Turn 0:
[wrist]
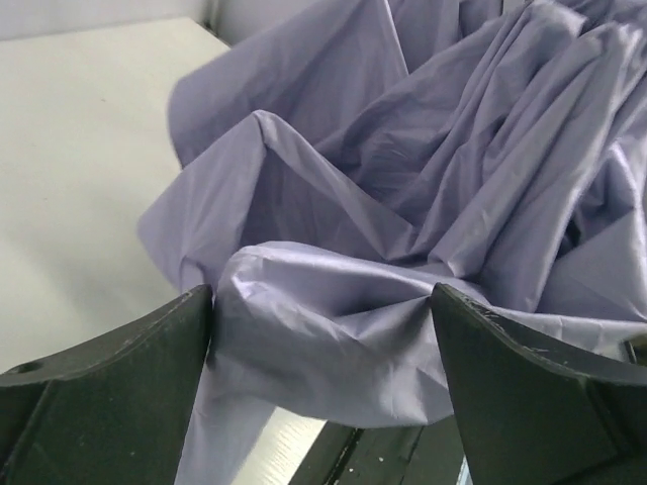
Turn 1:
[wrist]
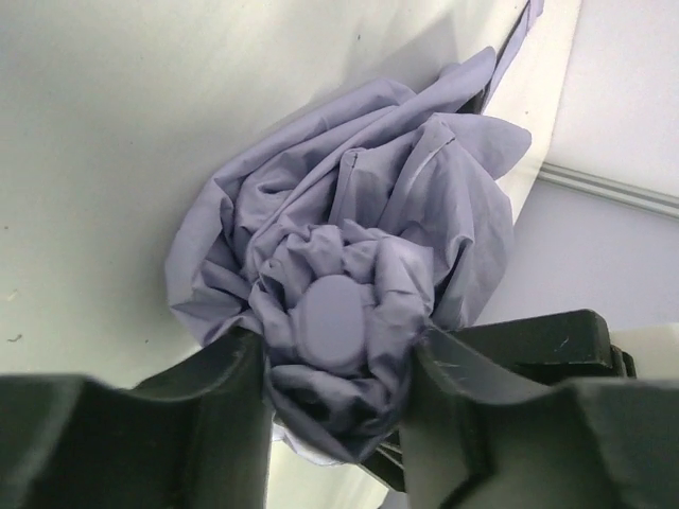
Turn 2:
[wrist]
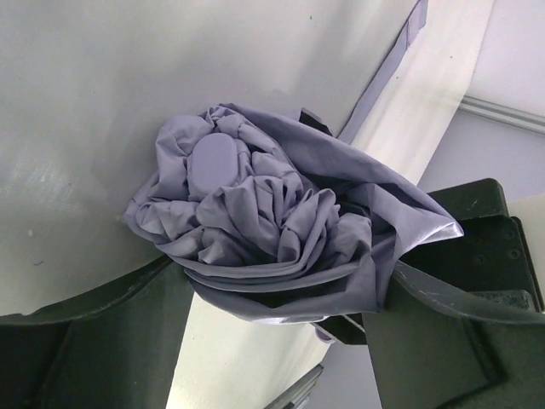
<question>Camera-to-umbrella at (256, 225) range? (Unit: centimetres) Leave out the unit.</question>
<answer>9.3</answer>
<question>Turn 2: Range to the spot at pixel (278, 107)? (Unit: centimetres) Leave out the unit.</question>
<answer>15.0</answer>
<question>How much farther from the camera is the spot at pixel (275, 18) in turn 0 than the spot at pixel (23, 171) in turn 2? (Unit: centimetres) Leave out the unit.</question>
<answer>76.6</answer>
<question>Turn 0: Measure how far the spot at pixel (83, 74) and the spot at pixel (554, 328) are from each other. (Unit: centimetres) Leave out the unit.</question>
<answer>72.2</answer>
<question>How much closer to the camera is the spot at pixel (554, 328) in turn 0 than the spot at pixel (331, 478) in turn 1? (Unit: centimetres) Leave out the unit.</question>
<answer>19.8</answer>
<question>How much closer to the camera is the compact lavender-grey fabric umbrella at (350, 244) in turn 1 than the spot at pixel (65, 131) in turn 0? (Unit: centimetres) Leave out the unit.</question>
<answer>40.9</answer>
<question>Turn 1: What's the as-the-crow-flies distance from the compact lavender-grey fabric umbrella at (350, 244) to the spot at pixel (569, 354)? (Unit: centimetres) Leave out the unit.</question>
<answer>9.8</answer>
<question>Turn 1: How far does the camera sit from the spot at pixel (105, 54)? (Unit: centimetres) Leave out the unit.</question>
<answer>7.9</answer>
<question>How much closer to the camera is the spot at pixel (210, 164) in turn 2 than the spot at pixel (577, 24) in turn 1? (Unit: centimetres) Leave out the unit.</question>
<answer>41.4</answer>
